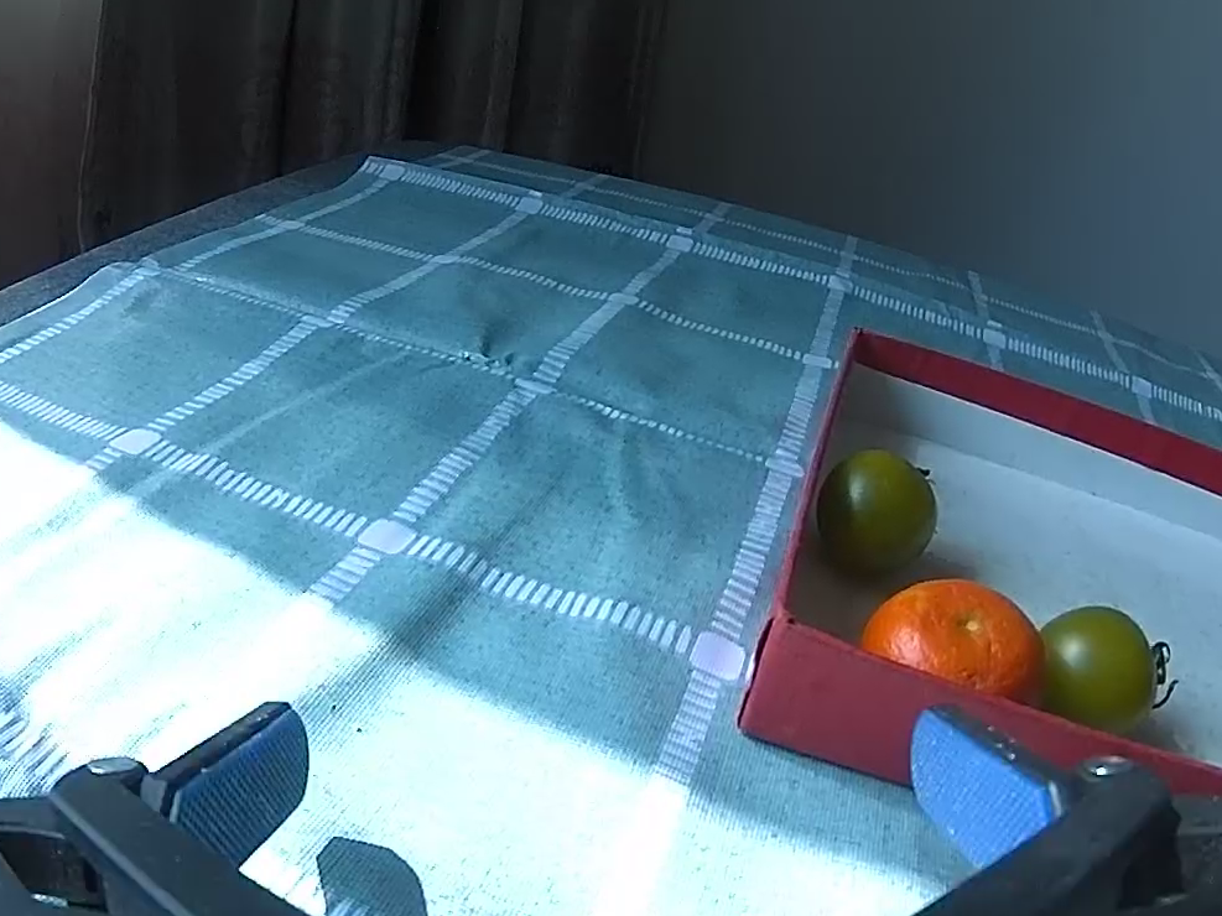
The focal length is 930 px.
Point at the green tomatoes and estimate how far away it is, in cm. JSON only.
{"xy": [874, 513], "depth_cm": 24.1}
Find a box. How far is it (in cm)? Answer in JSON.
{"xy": [835, 717], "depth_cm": 18.5}
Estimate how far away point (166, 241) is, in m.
0.407
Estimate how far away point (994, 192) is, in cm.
108.4
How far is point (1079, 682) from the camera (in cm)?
19.4
